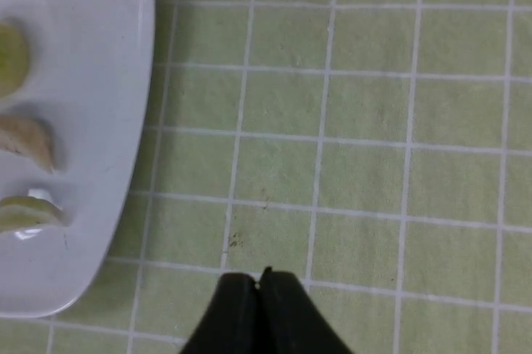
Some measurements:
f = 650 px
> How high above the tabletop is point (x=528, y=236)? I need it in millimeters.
Measured up from the tabletop, point (x=528, y=236) is at 0 mm.
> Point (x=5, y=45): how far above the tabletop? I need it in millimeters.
Point (x=5, y=45) is 18 mm above the tabletop.
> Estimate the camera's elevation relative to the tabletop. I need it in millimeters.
The camera is 359 mm above the tabletop.
